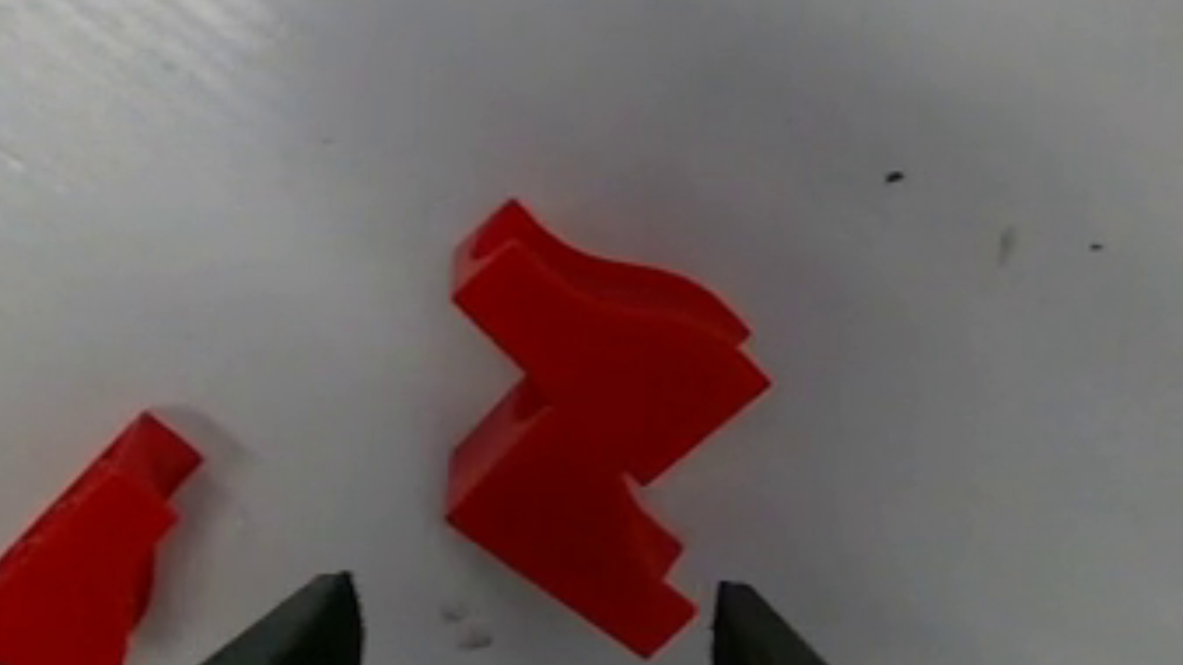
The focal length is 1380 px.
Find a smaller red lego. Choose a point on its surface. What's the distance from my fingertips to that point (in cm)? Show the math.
Where the fingertips would meet: pixel (527, 602), depth ≈ 14.9 cm
Smaller red lego: pixel (82, 572), depth ≈ 15.8 cm
Ahead = object depth - fingertip depth = 15.8 - 14.9 = 0.9 cm
Right of the fingertips ≈ -5.2 cm
Down from the fingertips ≈ -0.2 cm
Straight-line distance = √(ahead² + right² + down²) = √(0.9² + (-5.2)² + (-0.2)²) = 5.3 cm
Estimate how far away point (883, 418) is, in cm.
16.8
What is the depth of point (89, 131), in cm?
14.8
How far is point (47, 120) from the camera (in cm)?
14.7
